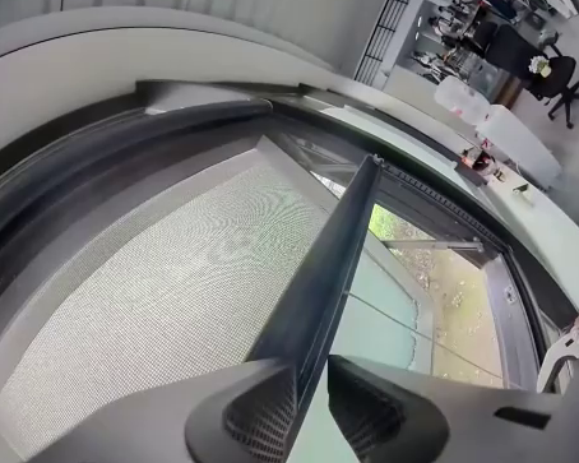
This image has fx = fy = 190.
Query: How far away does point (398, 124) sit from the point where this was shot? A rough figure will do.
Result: 169 centimetres or so.
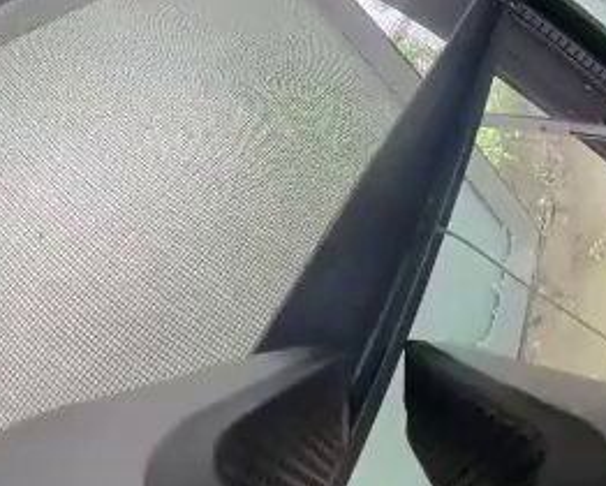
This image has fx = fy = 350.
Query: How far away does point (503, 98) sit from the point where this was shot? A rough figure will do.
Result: 47 centimetres or so.
